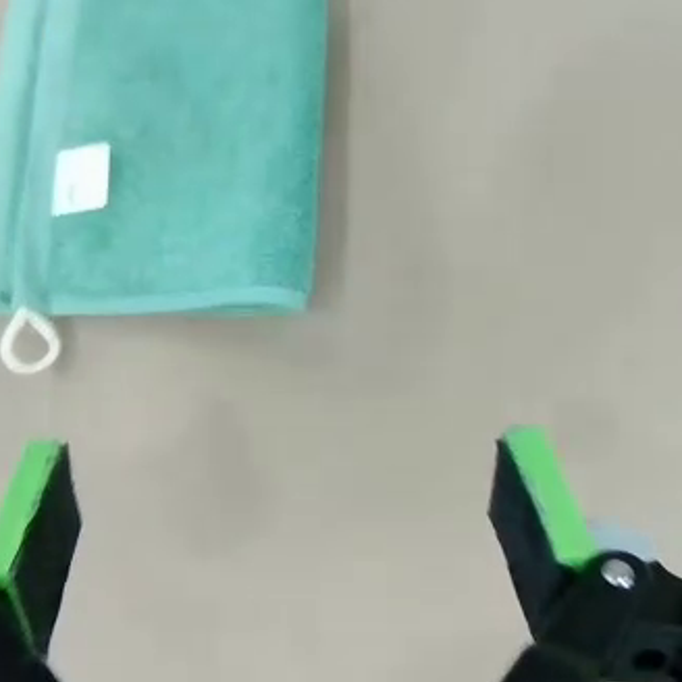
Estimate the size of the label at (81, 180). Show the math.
Actual span ~ 3.5 cm
Edges: (81, 146), (81, 213)
Span in pixels = 213 - 146 = 67 px
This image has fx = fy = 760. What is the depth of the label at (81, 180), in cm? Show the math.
Distance from the camera = focal length * actual span / span in pixels = 760 * 3.5 / 67 = 39.7 cm
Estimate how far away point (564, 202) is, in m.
0.350
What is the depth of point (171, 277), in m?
0.357
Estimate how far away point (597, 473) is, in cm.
32.1
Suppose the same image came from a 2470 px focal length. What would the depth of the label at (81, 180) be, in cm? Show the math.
Distance from the camera = focal length * actual span / span in pixels = 2470 * 3.5 / 67 = 129.0 cm
